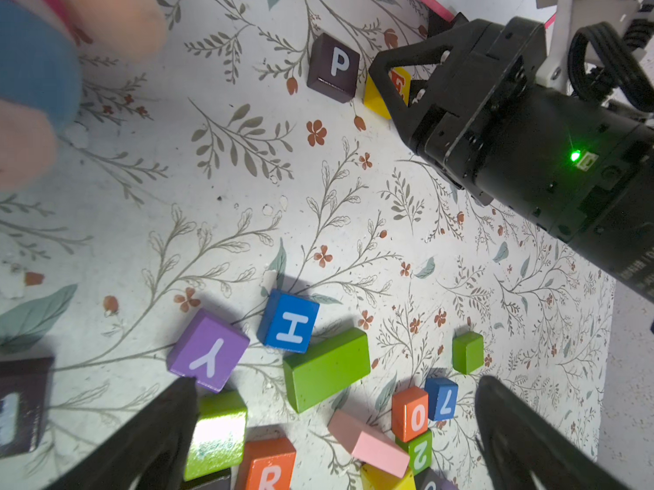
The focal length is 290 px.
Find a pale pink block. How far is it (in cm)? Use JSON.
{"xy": [368, 445], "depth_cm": 19.2}
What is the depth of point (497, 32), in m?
0.134
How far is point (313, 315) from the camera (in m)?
0.183
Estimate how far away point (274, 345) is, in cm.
16.9
